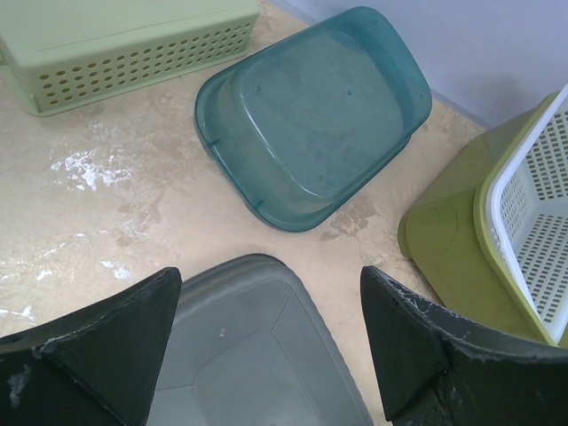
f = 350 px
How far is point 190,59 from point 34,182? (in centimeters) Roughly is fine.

23

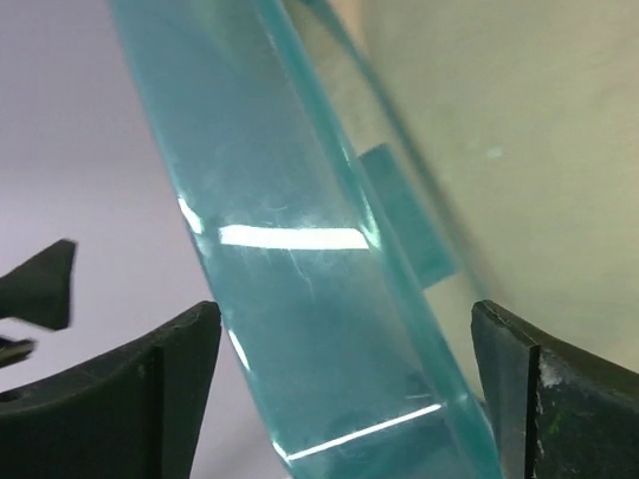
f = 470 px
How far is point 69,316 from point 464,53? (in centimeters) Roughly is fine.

38

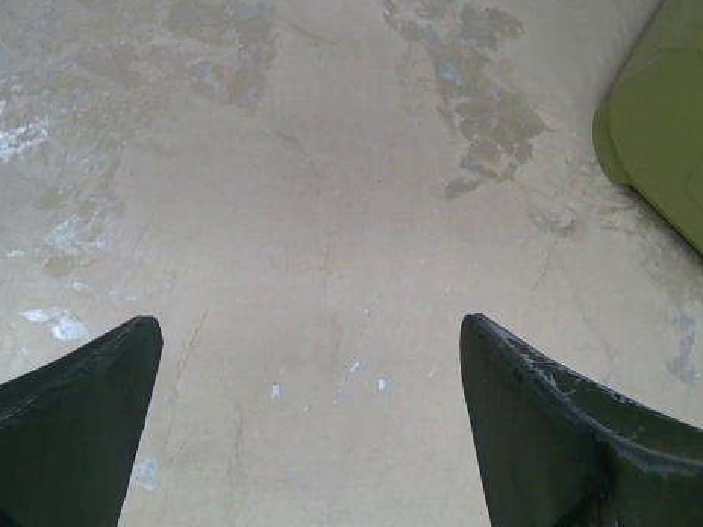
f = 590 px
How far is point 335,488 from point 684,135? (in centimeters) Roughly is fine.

33

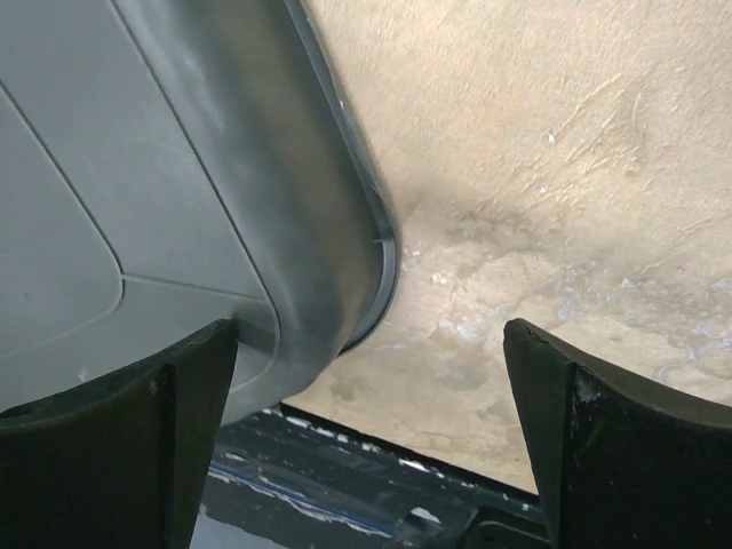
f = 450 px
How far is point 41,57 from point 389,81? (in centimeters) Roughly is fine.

11

